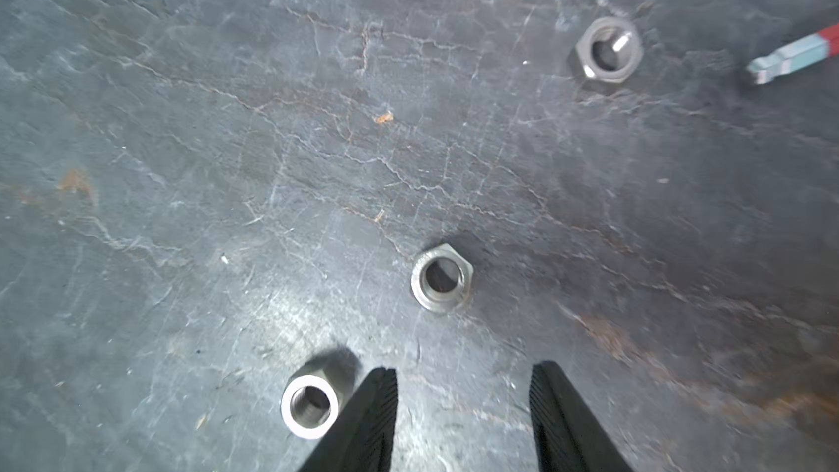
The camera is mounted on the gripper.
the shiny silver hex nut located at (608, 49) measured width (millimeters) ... 26
